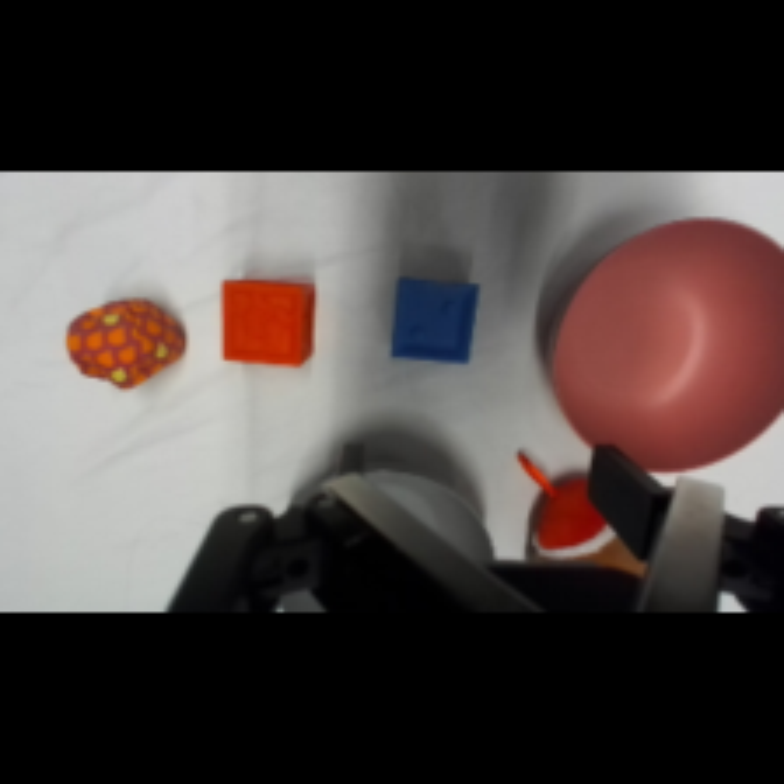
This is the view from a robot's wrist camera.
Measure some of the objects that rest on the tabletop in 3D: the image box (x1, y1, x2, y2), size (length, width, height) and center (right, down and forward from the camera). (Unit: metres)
orange patterned beanbag: [66, 301, 186, 388]; [0.061, 0.058, 0.058]; [-0.193, -0.038, 0.322] m

